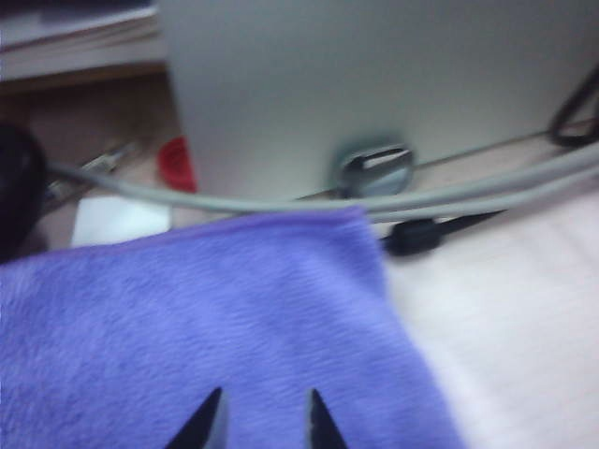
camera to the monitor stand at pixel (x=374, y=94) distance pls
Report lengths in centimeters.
17.8 centimeters.

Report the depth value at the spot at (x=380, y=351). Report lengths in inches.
5.6 inches.

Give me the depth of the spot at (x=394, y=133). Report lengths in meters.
0.203 meters.

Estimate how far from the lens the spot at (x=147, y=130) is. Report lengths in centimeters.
22.6 centimeters.

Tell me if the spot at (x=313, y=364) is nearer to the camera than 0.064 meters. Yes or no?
No.

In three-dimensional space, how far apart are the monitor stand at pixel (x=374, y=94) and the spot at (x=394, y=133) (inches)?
1.2 inches.

